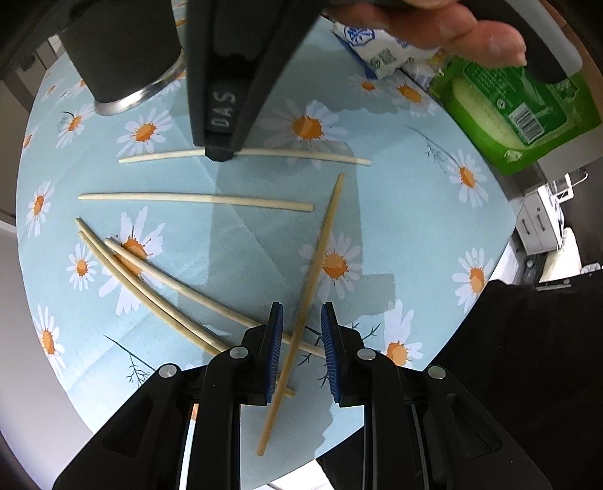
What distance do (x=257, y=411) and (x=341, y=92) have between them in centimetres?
25.4

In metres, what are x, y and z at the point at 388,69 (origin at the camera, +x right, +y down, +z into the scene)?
(0.089, -0.191, 0.176)

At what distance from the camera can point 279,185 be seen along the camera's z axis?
0.477 feet

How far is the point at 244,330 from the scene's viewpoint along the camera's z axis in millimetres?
127

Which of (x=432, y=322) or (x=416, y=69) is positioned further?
(x=416, y=69)

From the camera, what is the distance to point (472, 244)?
6.38 inches

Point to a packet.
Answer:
(513, 113)

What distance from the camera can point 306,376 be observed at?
127mm

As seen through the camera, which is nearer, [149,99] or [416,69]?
[149,99]

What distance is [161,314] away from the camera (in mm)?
119

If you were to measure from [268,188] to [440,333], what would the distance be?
160mm

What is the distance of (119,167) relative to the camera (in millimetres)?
131

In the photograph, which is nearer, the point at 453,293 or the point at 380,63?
the point at 453,293

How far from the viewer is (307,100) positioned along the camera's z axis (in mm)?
163

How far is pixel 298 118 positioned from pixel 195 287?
14.1 centimetres

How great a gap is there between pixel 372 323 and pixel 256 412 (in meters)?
0.093

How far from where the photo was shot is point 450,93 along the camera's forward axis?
177 millimetres

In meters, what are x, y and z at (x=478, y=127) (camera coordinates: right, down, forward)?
(0.189, -0.134, 0.171)
